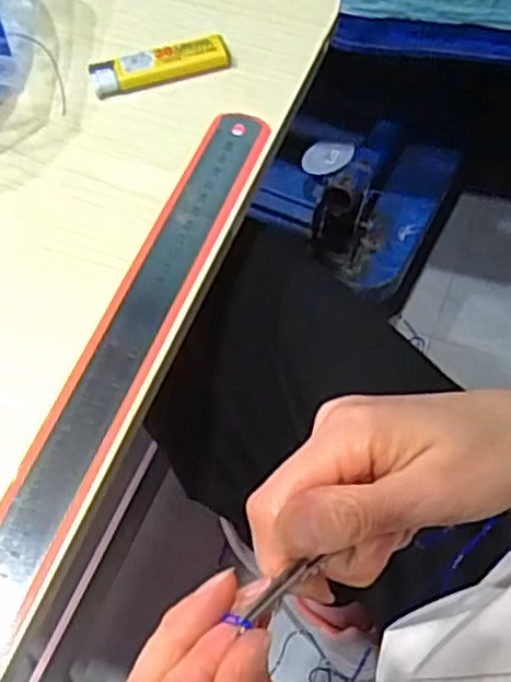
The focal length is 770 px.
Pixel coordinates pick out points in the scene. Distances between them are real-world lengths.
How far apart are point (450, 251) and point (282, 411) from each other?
0.627 m

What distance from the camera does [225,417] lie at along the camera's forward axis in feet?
1.567

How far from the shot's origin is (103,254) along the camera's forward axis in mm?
410

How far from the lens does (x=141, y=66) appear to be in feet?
1.540

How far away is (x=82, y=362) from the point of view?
1.228 ft

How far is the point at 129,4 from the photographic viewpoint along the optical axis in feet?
1.708

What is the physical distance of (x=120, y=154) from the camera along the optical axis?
448 millimetres

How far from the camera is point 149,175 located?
17.23 inches

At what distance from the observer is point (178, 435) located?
49.6 cm

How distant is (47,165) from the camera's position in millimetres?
444

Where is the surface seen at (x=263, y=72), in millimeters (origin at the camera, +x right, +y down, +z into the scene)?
(6, -158, 481)

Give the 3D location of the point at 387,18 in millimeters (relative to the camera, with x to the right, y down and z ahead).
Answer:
(111, -263, 661)

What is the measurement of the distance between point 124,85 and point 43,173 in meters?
0.075

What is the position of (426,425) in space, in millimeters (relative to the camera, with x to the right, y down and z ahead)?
(55, 28, 243)

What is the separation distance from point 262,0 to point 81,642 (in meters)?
0.611

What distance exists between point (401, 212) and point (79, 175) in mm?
501

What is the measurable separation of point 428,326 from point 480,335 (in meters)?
0.069
